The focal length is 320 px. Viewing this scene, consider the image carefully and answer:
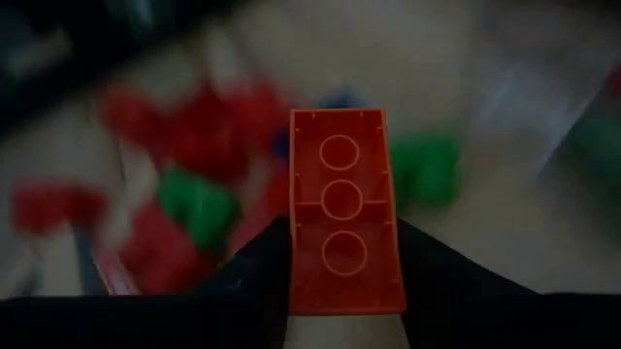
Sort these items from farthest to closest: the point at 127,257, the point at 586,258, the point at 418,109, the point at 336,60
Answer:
the point at 336,60 → the point at 418,109 → the point at 127,257 → the point at 586,258

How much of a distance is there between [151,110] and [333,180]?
0.248m

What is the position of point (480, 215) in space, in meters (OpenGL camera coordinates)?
(0.102, -0.024, -0.187)

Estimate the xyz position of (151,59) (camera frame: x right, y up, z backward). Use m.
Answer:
(-0.194, 0.142, -0.381)

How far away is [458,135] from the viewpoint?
0.220 m

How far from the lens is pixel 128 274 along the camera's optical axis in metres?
0.189

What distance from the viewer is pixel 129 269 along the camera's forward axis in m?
0.191

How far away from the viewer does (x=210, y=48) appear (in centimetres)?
36.3

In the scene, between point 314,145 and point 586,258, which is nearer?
point 314,145

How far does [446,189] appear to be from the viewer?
17.9 centimetres

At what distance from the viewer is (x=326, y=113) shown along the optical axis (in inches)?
4.08

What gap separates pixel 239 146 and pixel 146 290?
0.111 metres

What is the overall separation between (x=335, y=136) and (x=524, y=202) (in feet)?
0.489

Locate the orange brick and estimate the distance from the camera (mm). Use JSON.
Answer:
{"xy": [343, 213], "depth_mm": 96}

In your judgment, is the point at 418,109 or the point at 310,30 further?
the point at 310,30

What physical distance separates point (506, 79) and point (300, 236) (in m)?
0.226

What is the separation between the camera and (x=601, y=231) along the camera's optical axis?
6.54 inches

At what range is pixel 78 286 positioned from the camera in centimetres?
21.2
